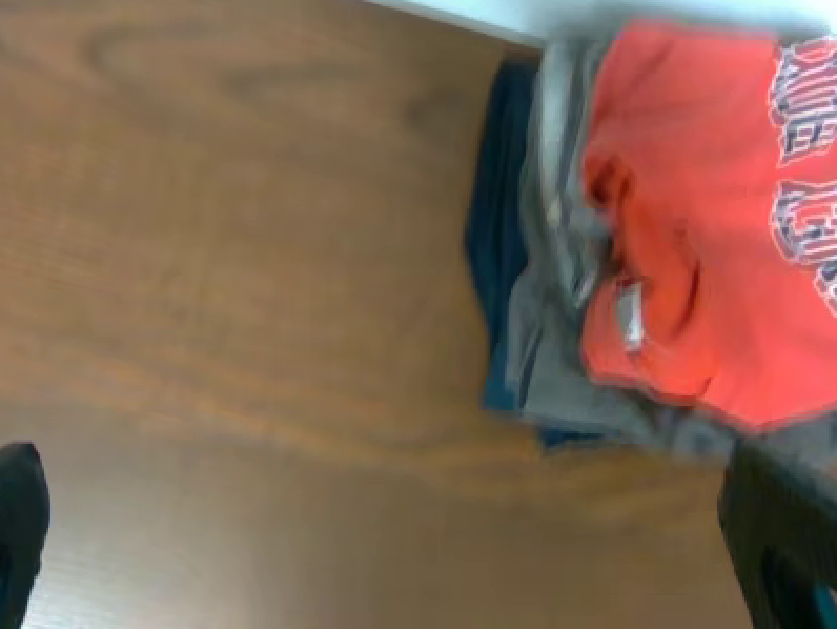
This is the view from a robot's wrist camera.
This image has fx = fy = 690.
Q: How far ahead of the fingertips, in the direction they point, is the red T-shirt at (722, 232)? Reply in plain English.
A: The red T-shirt at (722, 232) lies ahead of the gripper tips, along the gripper axis, by 27.9 cm.
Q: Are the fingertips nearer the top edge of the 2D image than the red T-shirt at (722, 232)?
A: No.
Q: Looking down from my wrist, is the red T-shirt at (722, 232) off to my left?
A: No
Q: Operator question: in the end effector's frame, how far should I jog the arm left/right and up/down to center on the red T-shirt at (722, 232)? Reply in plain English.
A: The in-plane displacement from the gripper axis to the red T-shirt at (722, 232) amounts to 19.0 cm to the right and 7.9 cm down.
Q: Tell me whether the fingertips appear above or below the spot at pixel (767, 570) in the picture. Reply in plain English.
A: The fingertips appear above the spot at pixel (767, 570) in the picture.
